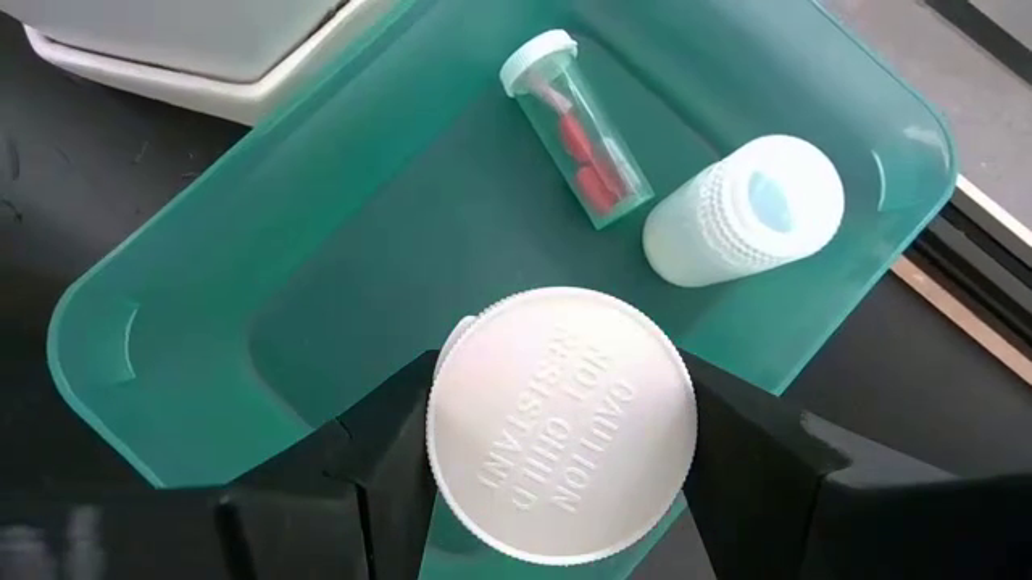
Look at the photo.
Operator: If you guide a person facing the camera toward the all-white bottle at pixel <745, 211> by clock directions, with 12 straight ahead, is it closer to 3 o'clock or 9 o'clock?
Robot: 9 o'clock
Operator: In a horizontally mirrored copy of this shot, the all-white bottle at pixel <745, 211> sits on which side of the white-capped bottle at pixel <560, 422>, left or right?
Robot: left
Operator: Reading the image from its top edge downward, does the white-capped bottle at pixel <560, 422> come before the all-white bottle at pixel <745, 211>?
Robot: no
